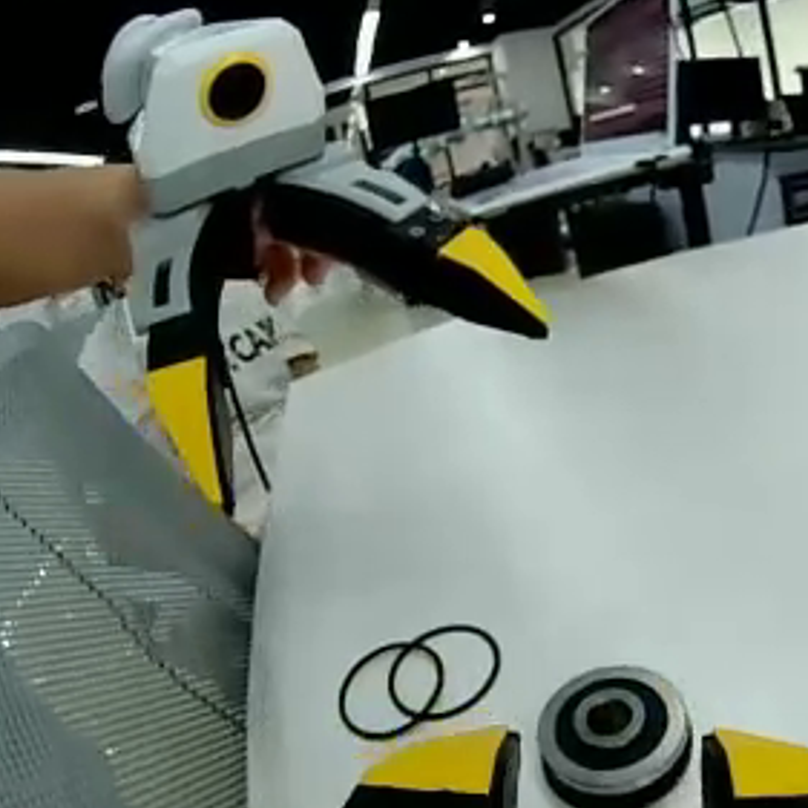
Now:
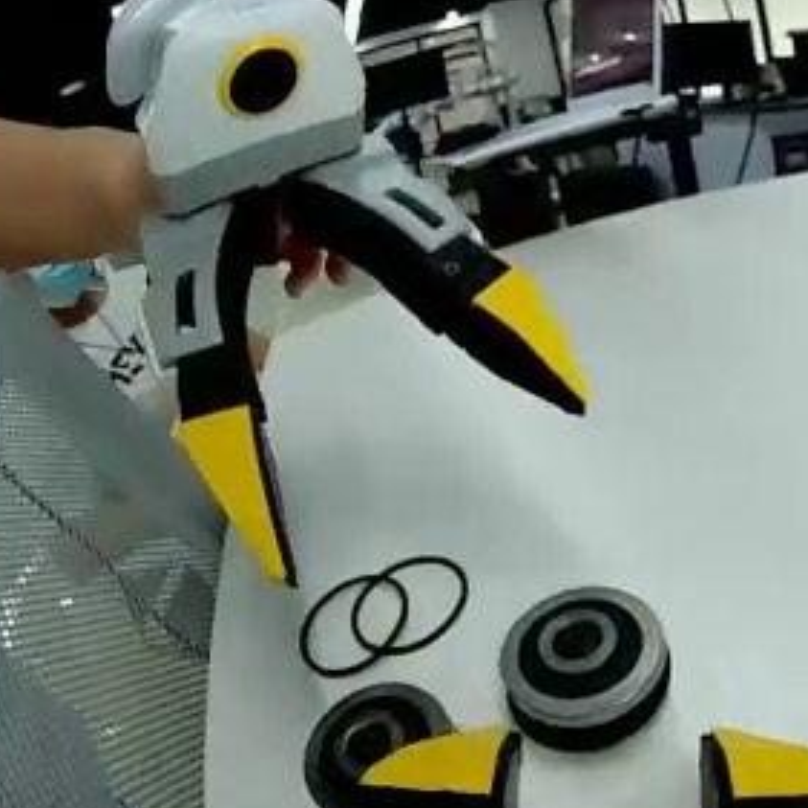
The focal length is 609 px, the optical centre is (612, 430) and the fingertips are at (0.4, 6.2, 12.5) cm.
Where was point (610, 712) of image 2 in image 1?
[637, 782]
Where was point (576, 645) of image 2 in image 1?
[607, 721]
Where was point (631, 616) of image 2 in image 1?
[656, 694]
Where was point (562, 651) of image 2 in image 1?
[595, 727]
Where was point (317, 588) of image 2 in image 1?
[352, 651]
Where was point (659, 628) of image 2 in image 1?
[682, 702]
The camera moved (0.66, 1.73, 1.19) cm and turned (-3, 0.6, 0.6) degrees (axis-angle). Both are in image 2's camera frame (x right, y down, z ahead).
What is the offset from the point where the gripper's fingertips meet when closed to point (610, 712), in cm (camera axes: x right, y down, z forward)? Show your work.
In image 1: (637, 782)
Lens distortion: too large to triangulate
Depth by eye ≈ 12.8 cm
Right of the camera ≈ -0.1 cm
Down from the camera ≈ 6.4 cm
From the fingertips = (right, down, depth) − fingertips = (-0.1, 6.4, 12.8) − (0.4, 6.2, 12.5) = (-0.5, 0.2, 0.3) cm
Between the fingers? yes
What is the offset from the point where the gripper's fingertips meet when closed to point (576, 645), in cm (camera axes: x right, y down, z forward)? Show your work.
In image 1: (607, 721)
Lens distortion: too large to triangulate
Depth by eye ≈ 14.3 cm
Right of the camera ≈ -0.9 cm
Down from the camera ≈ 5.3 cm
From the fingertips = (right, down, depth) − fingertips = (-0.9, 5.3, 14.3) − (0.4, 6.2, 12.5) = (-1.3, -0.9, 1.8) cm
Between the fingers? no
